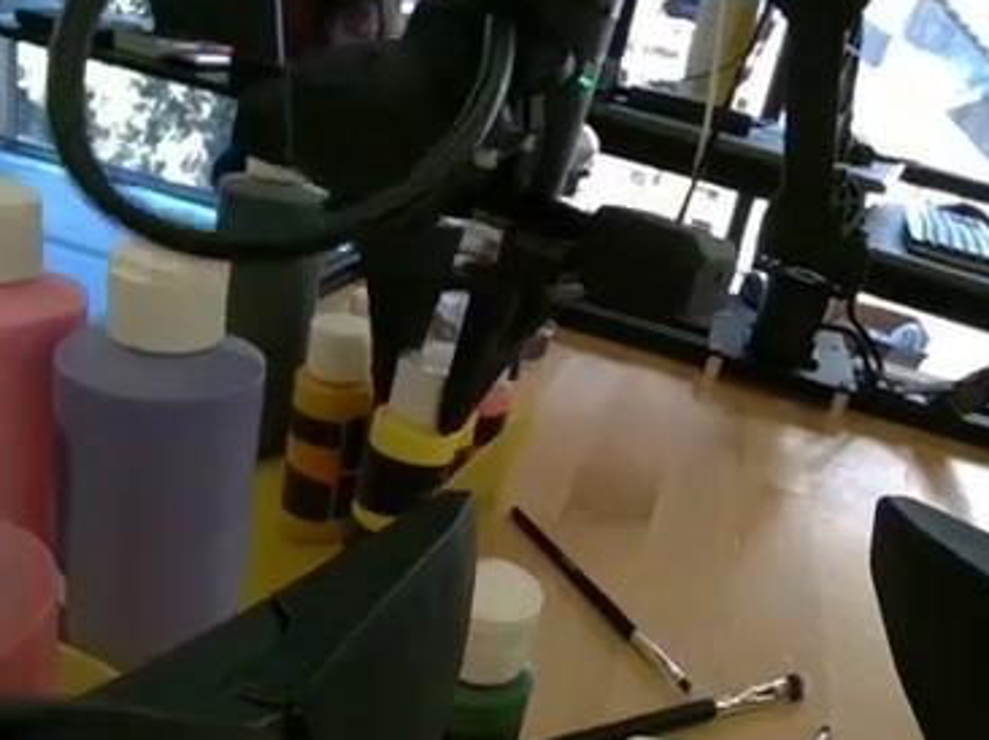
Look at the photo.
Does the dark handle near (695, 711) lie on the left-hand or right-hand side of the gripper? right
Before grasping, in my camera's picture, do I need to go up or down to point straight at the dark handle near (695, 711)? down
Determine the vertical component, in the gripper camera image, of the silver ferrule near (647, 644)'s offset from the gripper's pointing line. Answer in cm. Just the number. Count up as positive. -18.1
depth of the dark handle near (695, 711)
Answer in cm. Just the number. 34.4
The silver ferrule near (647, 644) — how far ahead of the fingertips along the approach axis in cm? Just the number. 21.9
